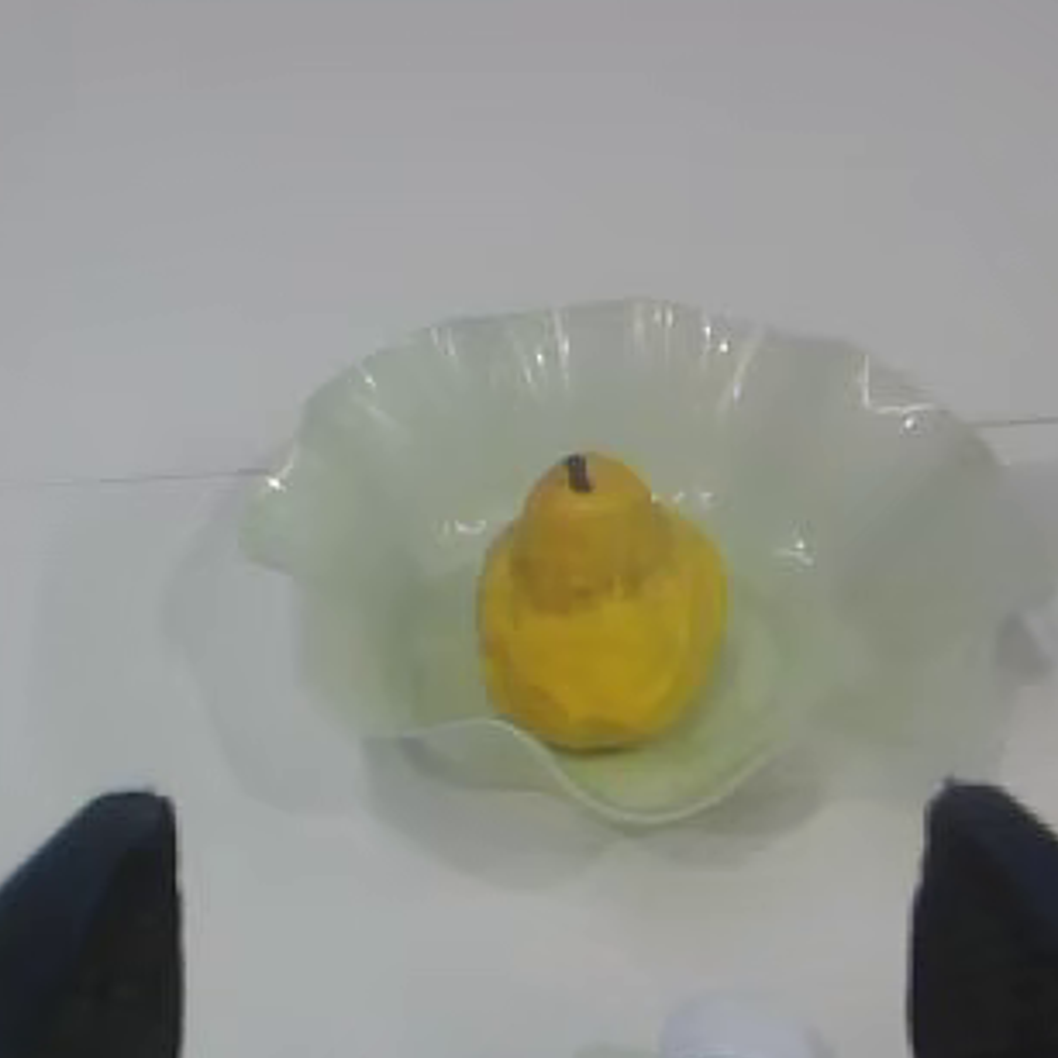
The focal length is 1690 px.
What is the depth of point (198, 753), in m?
0.464
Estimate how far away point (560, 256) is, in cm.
69.1
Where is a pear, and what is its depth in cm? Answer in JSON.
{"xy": [601, 611], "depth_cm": 43.0}
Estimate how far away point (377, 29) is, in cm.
87.3
